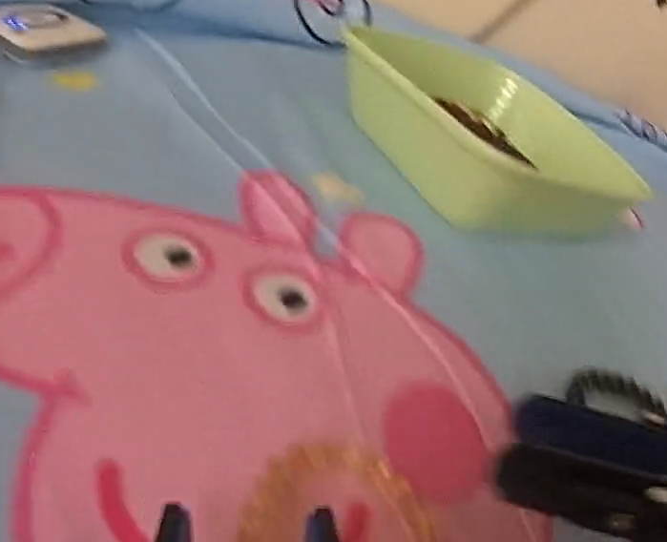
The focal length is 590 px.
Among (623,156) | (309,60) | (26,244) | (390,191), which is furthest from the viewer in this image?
(623,156)

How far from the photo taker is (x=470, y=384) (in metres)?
0.224

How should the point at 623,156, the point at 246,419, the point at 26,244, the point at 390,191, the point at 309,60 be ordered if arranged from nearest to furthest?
the point at 246,419 < the point at 26,244 < the point at 390,191 < the point at 309,60 < the point at 623,156

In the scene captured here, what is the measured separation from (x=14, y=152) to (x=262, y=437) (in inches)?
6.72

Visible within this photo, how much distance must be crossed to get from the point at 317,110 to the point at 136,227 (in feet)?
0.571

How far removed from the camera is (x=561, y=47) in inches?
22.57

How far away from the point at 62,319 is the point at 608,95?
67.2 centimetres

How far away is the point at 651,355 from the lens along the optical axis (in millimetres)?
304

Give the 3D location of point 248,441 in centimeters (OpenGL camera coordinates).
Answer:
(-2.5, -5.0, -16.8)

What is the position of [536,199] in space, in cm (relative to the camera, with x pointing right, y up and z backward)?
(10.5, 4.0, -29.4)

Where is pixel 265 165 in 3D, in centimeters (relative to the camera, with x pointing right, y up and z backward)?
(-3.2, 5.2, -28.7)

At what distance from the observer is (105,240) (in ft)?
0.688

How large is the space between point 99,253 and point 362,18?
13.27 inches

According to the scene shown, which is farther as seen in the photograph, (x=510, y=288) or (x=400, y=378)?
(x=510, y=288)

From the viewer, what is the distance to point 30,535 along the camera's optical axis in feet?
0.400

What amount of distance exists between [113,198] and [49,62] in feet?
0.474

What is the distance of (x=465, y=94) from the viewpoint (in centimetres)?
42.8

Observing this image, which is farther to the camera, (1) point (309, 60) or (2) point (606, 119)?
(2) point (606, 119)

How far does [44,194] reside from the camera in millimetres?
217

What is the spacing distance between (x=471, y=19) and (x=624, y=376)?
382 millimetres

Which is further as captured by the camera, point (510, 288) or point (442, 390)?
point (510, 288)

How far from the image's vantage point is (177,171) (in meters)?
0.259

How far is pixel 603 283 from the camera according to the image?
338 mm
